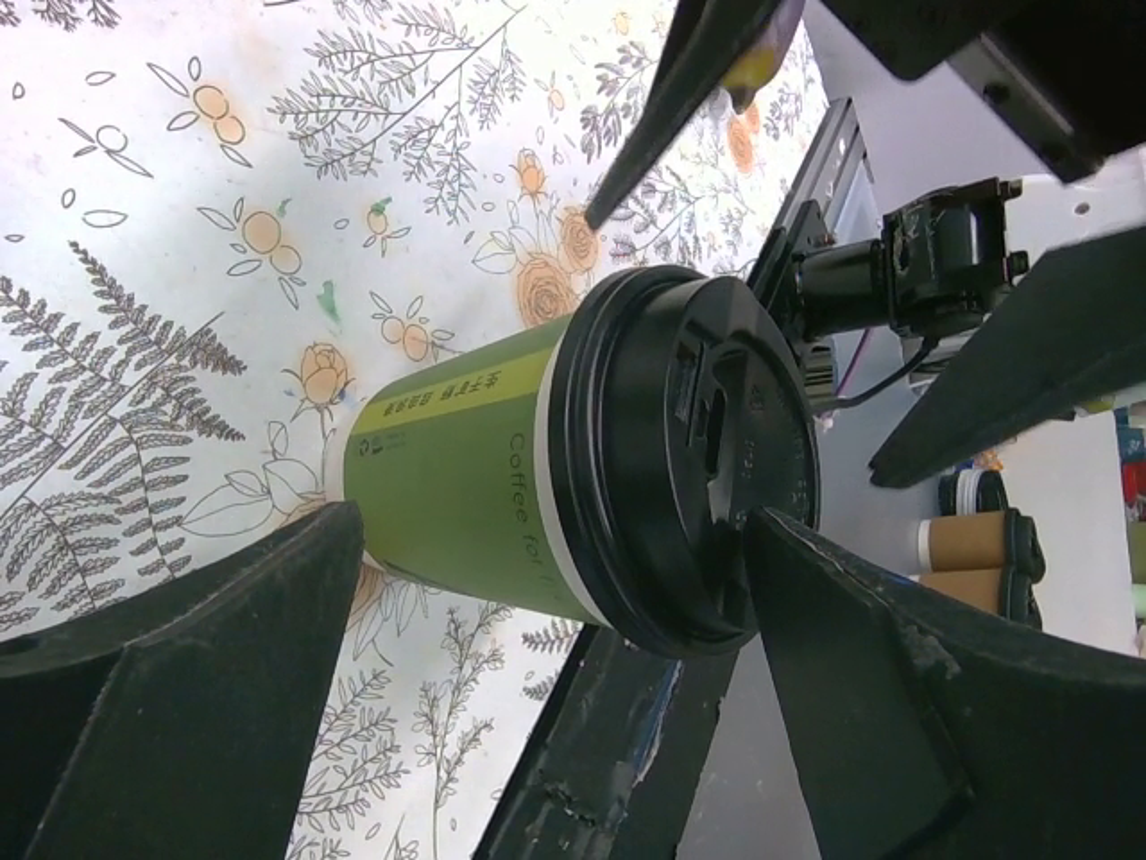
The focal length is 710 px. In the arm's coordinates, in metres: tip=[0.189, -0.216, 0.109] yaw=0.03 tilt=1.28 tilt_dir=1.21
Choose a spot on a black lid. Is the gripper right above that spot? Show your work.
Black lid: pixel (683, 430)
Where the gripper would land: (552, 521)
Offset right in the picture ≈ -0.002 m
Offset up in the picture ≈ 0.014 m
Picture right, in the arm's axes = (cos(yaw), sin(yaw)) = (cos(0.03), sin(0.03)) = (1.000, 0.030)
Picture up, in the arm's axes = (-sin(yaw), cos(yaw)) = (-0.030, 1.000)
Move = offset right × picture right + offset up × picture up = -0.002 × (1.000, 0.030) + 0.014 × (-0.030, 1.000) = (-0.002, 0.014) m
New position = tip + move = (0.189, -0.216) + (-0.002, 0.014) = (0.187, -0.202) m
Distance to move = √((-0.002)² + 0.014²) = 0.014 m
Lined up (within 0.02 m)? 0.014 < 0.02, so yes
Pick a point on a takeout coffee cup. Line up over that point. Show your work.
Takeout coffee cup: pixel (575, 466)
Where the gripper would land: (552, 521)
Offset right in the picture ≈ -0.014 m (measured in the arm's xy plane; from this camera angle, the point appears right of the landing spot)
Offset up in the picture ≈ 0.007 m
Picture right, in the arm's axes = (cos(yaw), sin(yaw)) = (cos(0.03), sin(0.03)) = (1.000, 0.030)
Picture up, in the arm's axes = (-sin(yaw), cos(yaw)) = (-0.030, 1.000)
Move = offset right × picture right + offset up × picture up = -0.014 × (1.000, 0.030) + 0.007 × (-0.030, 1.000) = (-0.014, 0.007) m
New position = tip + move = (0.189, -0.216) + (-0.014, 0.007) = (0.175, -0.209) m
Distance to move = √((-0.014)² + 0.007²) = 0.016 m
Lined up before moving (within 0.02 m)? 0.016 < 0.02, so yes
